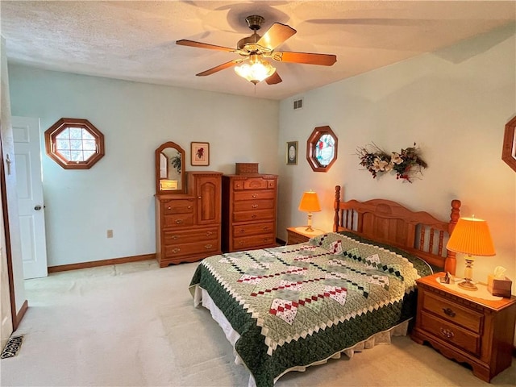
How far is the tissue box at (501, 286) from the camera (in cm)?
219.1
